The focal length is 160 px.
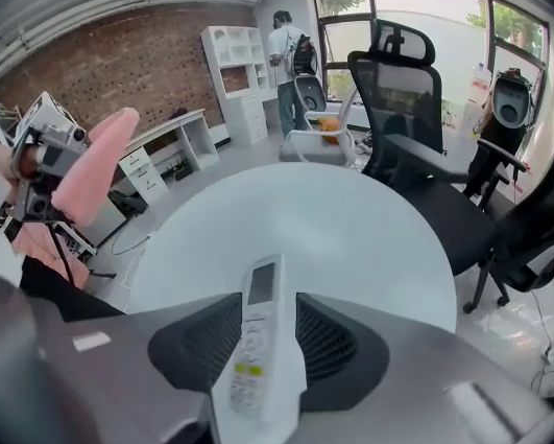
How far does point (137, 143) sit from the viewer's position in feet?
4.036

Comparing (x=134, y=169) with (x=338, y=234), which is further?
(x=134, y=169)

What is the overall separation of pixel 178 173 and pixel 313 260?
2.382m

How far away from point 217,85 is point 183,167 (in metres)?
1.442

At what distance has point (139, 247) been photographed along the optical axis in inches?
47.11

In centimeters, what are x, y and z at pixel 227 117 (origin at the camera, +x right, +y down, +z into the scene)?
(-80.7, -174.6, 225.1)

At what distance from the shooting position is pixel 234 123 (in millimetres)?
2274

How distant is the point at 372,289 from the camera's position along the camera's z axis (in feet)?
0.526

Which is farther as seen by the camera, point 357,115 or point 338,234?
point 357,115

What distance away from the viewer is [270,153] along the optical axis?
6.720 feet

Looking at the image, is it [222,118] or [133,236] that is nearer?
[133,236]

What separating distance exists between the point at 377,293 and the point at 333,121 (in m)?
1.086

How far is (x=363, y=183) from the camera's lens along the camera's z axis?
0.936 feet

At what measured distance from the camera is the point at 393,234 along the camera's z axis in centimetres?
20.2

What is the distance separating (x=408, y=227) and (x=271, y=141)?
2520 millimetres

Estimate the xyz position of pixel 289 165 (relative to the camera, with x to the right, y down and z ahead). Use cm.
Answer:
(3.1, -13.5, 36.4)

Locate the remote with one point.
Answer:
(253, 366)

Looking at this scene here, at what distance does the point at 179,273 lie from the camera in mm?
208
